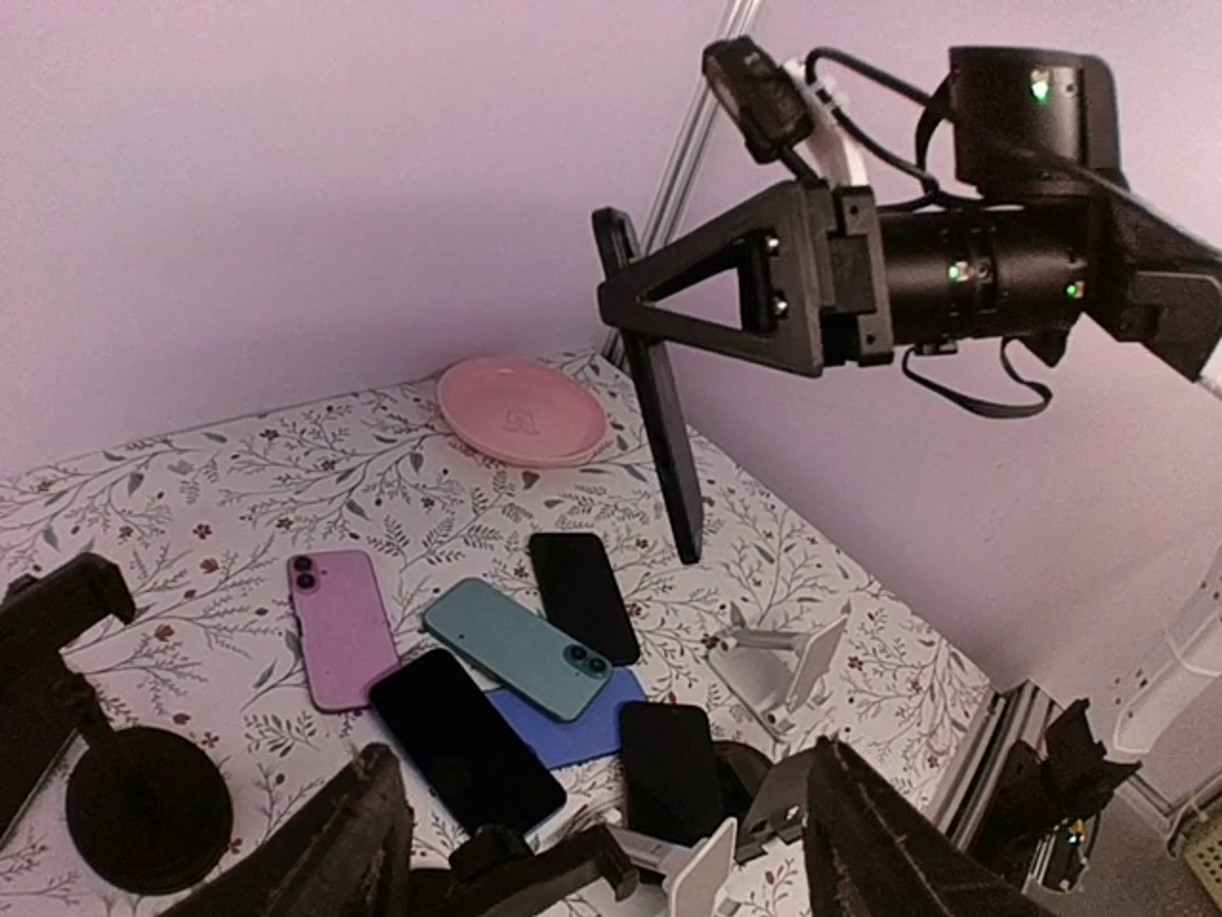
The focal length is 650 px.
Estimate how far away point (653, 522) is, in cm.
67.7
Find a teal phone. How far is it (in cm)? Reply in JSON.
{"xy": [499, 635], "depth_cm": 48.9}
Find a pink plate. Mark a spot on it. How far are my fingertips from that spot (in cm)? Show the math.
Where the fingertips would meet: pixel (606, 779), depth ≈ 9.4 cm
Pink plate: pixel (520, 411), depth ≈ 75.4 cm
Ahead = object depth − fingertip depth = 75.4 − 9.4 = 66.0 cm
Right of the fingertips ≈ -9.8 cm
Down from the fingertips ≈ -9.6 cm
Total distance = √(ahead² + right² + down²) = √(66.0² + (-9.8)² + (-9.6)²) = 67.4 cm
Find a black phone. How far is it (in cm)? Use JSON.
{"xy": [485, 774], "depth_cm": 38.7}
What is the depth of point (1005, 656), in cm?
65.8
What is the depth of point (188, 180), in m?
0.427
